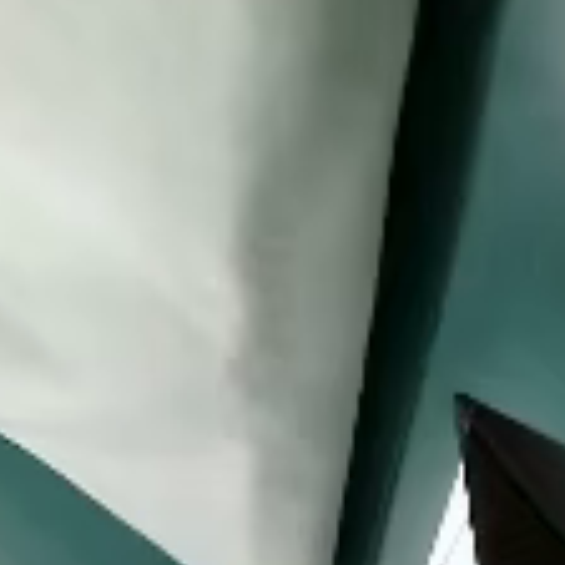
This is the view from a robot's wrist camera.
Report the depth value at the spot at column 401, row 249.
225 mm

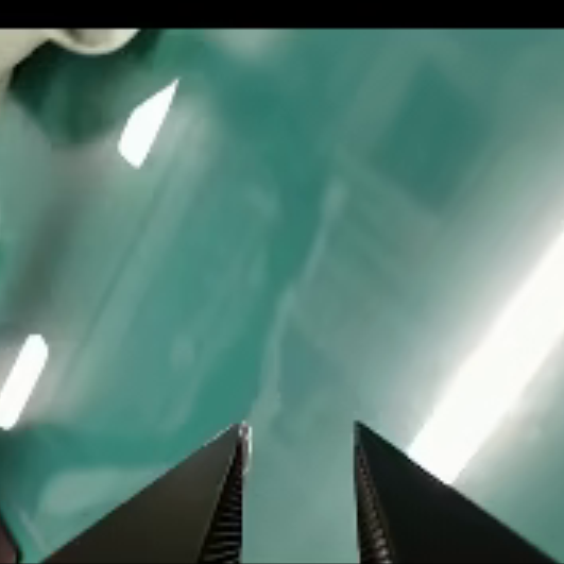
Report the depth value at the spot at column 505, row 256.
349 mm

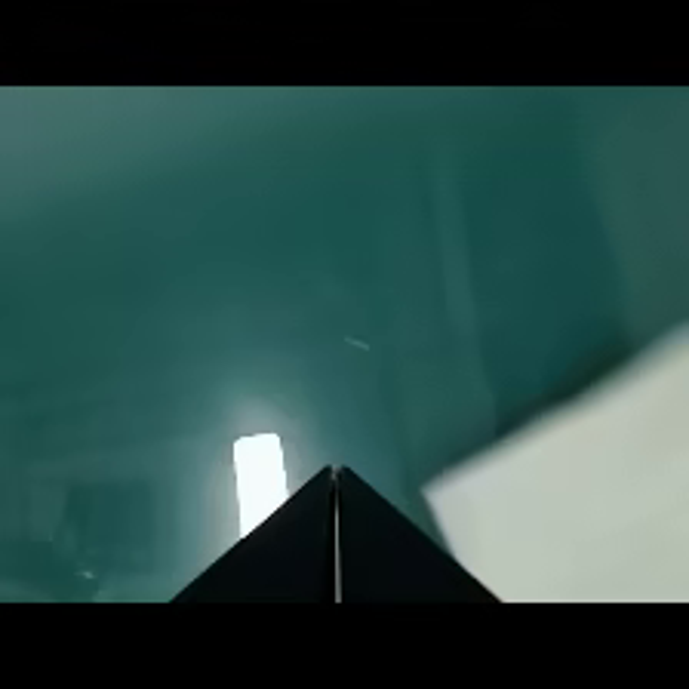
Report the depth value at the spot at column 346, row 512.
143 mm

